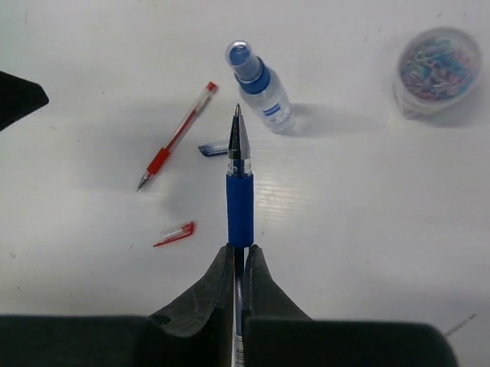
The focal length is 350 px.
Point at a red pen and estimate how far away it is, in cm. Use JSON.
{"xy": [210, 88], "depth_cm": 35.7}
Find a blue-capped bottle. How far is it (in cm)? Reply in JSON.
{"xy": [262, 91], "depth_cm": 25.0}
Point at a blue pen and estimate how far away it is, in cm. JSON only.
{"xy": [239, 177], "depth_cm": 12.8}
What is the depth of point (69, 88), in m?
0.408
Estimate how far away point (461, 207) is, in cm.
29.6
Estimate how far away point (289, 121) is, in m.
0.322
